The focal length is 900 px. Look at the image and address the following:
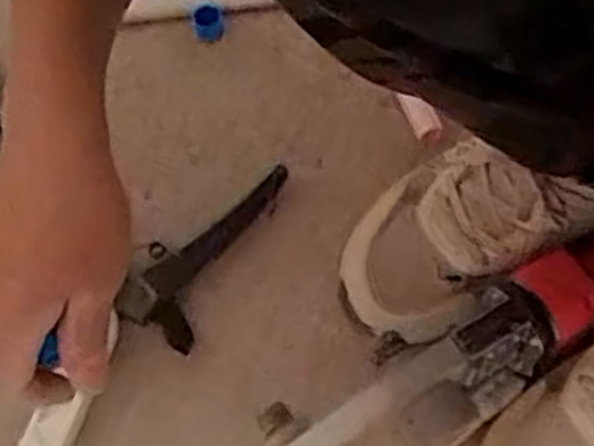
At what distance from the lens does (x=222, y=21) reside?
739 mm

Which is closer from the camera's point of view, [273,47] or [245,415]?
[245,415]

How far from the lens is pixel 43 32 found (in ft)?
1.46

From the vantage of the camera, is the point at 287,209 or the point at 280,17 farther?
the point at 280,17

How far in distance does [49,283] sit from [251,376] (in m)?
0.21

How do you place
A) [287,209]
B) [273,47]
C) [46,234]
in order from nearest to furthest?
[46,234], [287,209], [273,47]

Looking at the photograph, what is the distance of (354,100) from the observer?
696 mm

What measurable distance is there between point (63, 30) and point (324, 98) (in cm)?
29.5

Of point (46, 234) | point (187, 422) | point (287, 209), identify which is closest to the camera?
point (46, 234)

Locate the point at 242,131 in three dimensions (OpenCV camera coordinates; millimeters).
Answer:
(-42, -72, 707)

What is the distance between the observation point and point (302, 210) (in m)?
0.67

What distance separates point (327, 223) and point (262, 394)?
0.446 ft

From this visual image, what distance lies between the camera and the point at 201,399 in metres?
0.60

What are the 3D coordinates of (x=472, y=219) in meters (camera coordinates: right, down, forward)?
(0.112, -0.002, 0.568)

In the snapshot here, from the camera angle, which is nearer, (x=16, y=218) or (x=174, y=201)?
(x=16, y=218)

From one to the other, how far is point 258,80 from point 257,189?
114 mm

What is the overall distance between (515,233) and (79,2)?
0.936 feet

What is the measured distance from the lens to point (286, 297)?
2.091 ft

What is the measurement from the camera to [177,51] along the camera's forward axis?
0.73 m

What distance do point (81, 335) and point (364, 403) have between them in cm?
15.6

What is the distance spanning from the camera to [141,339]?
613 millimetres

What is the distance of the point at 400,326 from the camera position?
0.56 meters

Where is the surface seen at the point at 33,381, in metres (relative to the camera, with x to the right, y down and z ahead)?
(-0.133, 0.081, 0.460)
